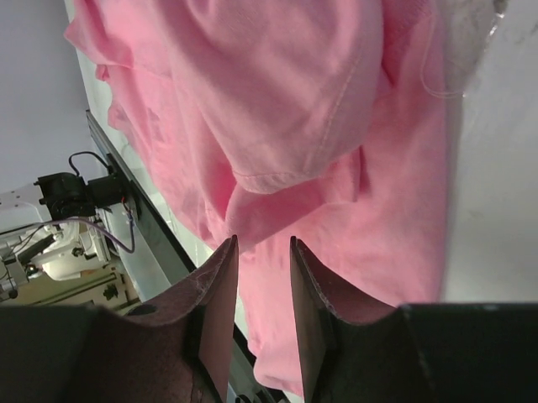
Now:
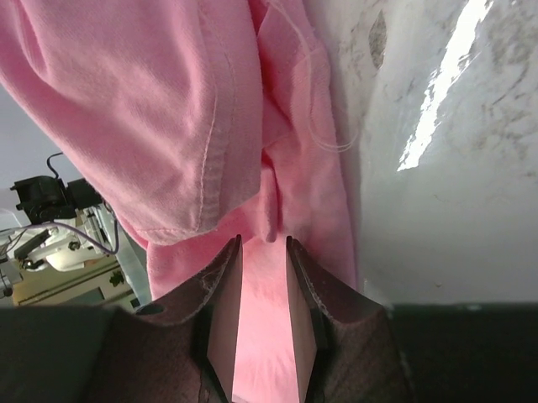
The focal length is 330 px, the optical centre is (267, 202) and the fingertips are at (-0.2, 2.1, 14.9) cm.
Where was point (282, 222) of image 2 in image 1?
[365, 183]
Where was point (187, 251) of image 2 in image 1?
[264, 212]
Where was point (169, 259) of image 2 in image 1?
[247, 219]
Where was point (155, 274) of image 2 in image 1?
[234, 232]
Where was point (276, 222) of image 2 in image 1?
[359, 183]
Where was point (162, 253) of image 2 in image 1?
[242, 212]
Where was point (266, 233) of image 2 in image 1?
[348, 193]
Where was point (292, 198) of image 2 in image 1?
[379, 159]
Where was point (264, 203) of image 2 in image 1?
[348, 165]
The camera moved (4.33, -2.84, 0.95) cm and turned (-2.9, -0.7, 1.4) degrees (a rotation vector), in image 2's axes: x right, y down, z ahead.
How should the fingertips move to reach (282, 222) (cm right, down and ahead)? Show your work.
Same point in image 1: (365, 183)
Lens distortion: small
With the camera's turn undone = (365, 183) rotated by (2.9, 0.7, -1.4) degrees = (369, 164)
Parallax in x = 369 - 282 = 87 px
Pixels from centre = 369 - 267 = 102 px
Depth = (focal length × move right - pixels from centre × move ahead) / parallax = (330 × 4.33 - 102 × 0.95) / 87 = (1428.9 - 96.9) / 87 = 1332 / 87 = 15.3 cm
Right of the camera = (x - centre x) × depth / focal length = (282 - 267) × 15.3 / 330 = 0.7 cm
Down from the camera = (y - centre y) × depth / focal length = (222 - 202) × 15.3 / 330 = 0.9 cm
From the fingertips = (right, down, depth) - fingertips = (0.7, 0.9, 15.3) - (-0.2, 2.1, 14.9) = (0.9, -1.2, 0.4) cm
Between the fingers? maybe
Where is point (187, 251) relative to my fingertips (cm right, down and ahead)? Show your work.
Same point in image 1: (264, 212)
Lens distortion: small
With the camera's turn undone = (264, 212) rotated by (2.9, 0.7, -1.4) degrees = (268, 195)
Parallax in x = 268 - 187 = 81 px
Pixels from centre = 268 - 267 = 1 px
Depth = (focal length × move right - pixels from centre × move ahead) / parallax = (330 × 4.33 - 1 × 0.95) / 81 = (1428.9 - 0.95) / 81 = 1427.95 / 81 = 17.6 cm
Right of the camera = (x - centre x) × depth / focal length = (187 - 267) × 17.6 / 330 = -4.3 cm
Down from the camera = (y - centre y) × depth / focal length = (251 - 202) × 17.6 / 330 = 2.6 cm
From the fingertips = (right, down, depth) - fingertips = (-4.3, 2.6, 17.6) - (-0.2, 2.1, 14.9) = (-4.1, 0.5, 2.7) cm
Between the fingers? no
